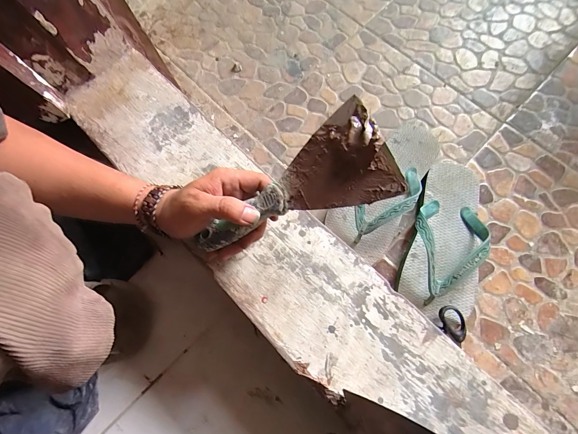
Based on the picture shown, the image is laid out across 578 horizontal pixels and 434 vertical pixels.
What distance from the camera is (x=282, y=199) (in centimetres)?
25.3

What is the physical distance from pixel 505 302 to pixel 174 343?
0.495 meters

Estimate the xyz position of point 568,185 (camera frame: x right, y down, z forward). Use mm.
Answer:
(491, -56, 497)

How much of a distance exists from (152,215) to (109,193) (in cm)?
4.8

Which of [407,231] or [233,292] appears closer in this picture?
[233,292]

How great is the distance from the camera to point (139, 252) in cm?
44.8

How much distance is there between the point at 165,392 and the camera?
37.8cm

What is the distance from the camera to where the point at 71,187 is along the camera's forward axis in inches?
10.66

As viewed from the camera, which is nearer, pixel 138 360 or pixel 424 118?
pixel 138 360

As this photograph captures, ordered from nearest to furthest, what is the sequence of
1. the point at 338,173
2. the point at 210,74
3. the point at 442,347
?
the point at 338,173 → the point at 442,347 → the point at 210,74

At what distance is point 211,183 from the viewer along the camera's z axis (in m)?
0.263

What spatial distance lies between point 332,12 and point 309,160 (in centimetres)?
53.9

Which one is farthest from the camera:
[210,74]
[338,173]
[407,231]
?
[210,74]

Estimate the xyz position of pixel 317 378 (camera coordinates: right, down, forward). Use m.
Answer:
(0.028, 0.157, 0.276)

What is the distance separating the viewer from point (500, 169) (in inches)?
19.86

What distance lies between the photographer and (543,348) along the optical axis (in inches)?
16.34

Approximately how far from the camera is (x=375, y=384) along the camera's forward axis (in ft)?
0.898

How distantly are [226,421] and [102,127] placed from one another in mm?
415

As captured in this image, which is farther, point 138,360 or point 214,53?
point 214,53

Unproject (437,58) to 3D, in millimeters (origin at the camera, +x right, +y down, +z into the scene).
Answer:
(306, -326, 585)

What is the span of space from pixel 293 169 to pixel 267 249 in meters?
0.099

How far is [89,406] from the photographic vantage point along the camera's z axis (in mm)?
368

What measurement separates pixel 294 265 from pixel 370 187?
126mm
